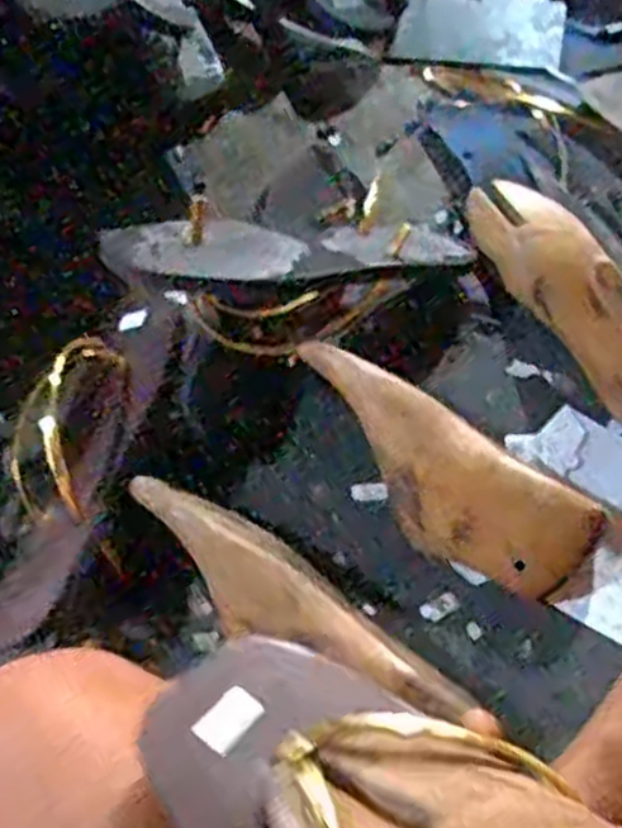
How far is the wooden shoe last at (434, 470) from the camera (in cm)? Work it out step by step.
Edge pixels: (296, 348), (598, 542)
Actual size ~ 22.5 cm
Apparent size = sqrt((598 - 296)**2 + (542 - 348)**2) = 359 px
Focal length ~ 960 px
Distance from the camera = focal length * actual size / apparent size = 960 * 22.5 / 359 = 60.2 cm
